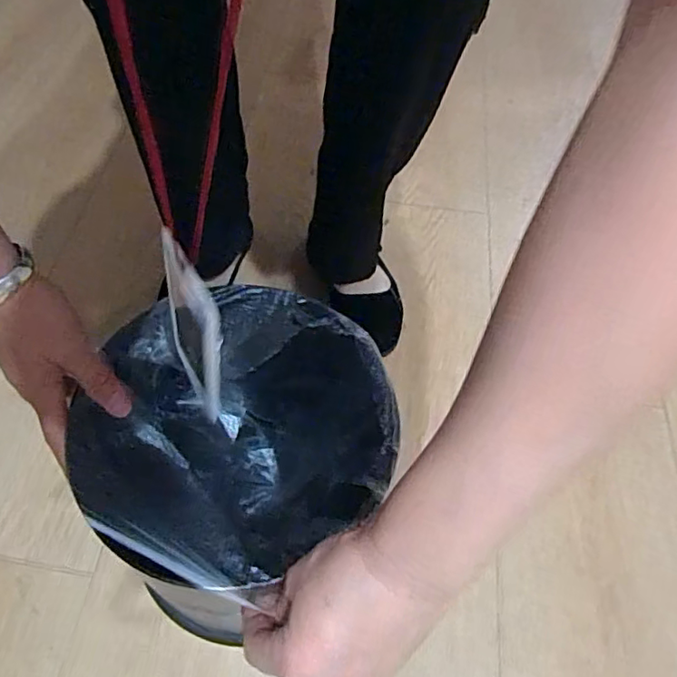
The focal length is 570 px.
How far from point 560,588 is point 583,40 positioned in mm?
1011

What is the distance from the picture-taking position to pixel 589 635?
558 mm

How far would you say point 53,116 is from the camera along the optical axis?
0.90m

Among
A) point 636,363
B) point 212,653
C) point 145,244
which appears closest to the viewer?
point 636,363

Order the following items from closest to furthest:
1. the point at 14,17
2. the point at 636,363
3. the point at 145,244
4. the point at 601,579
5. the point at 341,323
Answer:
the point at 636,363 < the point at 341,323 < the point at 601,579 < the point at 145,244 < the point at 14,17

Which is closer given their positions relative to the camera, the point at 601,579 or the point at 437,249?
the point at 601,579

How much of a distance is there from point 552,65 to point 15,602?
1.19 m

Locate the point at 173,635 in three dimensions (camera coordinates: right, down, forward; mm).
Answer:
(-155, 279, 513)

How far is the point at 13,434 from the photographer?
60.6cm

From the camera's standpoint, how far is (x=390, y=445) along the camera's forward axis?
0.38 meters

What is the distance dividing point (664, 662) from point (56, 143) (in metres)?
1.01

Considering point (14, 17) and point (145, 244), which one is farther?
point (14, 17)

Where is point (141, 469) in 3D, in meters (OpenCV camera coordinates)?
(-0.132, 0.088, 0.368)

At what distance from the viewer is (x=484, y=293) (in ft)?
2.57

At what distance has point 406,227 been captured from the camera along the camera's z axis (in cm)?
83.6

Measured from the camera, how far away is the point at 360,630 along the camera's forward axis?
26.9 centimetres

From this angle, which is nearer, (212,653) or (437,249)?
(212,653)

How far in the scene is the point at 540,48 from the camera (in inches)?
44.32

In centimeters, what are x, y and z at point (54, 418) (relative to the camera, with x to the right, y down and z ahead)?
(-19.5, 5.5, 37.3)

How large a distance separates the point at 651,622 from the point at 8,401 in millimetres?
707

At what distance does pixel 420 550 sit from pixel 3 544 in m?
0.49

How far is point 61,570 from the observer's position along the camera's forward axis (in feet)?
1.72

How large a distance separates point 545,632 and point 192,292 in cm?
48.6
